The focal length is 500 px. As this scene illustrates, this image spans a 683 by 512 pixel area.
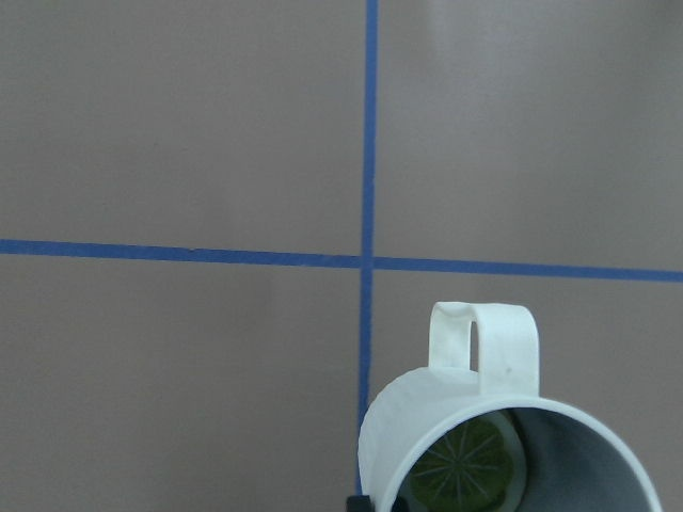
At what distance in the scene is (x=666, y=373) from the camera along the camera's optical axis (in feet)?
1.42

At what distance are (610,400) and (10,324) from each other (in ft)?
1.53

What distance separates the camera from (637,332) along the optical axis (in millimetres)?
432

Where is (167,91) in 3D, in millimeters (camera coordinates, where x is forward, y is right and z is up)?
(376, -133, 127)

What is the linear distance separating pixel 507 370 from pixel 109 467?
286mm

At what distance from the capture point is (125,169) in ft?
1.19

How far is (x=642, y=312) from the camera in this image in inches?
17.18

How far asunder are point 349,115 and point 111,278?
220mm

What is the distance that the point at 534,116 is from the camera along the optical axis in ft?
1.44

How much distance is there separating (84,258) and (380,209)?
0.22 m

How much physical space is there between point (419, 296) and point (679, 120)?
0.32 metres

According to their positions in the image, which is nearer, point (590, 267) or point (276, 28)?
point (276, 28)

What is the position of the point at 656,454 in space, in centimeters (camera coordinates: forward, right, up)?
(42.1, 26.8, -16.7)

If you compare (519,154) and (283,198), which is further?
(519,154)

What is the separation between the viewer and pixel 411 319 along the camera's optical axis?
1.289 ft

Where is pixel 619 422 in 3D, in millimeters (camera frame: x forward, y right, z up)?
(418, 234, -139)

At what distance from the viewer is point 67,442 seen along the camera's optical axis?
1.093 ft

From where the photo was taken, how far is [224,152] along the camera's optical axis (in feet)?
1.25

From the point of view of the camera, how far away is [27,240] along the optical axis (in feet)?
1.13

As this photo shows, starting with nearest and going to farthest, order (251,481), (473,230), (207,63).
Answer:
1. (251,481)
2. (207,63)
3. (473,230)

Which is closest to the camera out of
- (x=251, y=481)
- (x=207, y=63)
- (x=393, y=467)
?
(x=393, y=467)

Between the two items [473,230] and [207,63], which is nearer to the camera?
[207,63]

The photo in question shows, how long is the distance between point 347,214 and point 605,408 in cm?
27.1
